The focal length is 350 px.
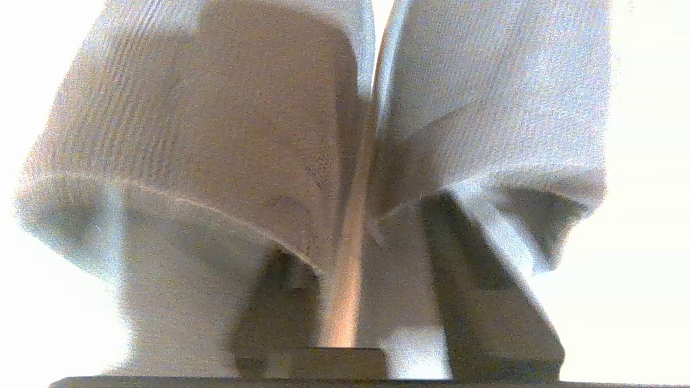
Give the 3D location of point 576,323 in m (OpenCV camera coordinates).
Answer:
(0.107, 0.060, 0.161)

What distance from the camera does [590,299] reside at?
0.524ft

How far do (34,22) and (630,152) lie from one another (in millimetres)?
243

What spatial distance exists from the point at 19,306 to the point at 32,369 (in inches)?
1.03

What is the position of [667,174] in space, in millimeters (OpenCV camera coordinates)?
(144, -9, 156)

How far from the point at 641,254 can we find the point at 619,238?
1.4cm

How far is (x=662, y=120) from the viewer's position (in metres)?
0.153

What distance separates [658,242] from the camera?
160 mm

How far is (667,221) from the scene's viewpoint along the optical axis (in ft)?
0.521

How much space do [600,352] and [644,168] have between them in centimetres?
8.8

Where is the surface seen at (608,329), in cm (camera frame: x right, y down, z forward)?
(12.3, 6.3, 16.2)

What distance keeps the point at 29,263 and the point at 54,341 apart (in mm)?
32

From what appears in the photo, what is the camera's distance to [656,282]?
0.531 feet

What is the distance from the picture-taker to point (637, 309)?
16.3cm

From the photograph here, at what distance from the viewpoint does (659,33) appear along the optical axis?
149 mm

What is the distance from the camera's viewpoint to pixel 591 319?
161 millimetres

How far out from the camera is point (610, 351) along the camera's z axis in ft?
0.537
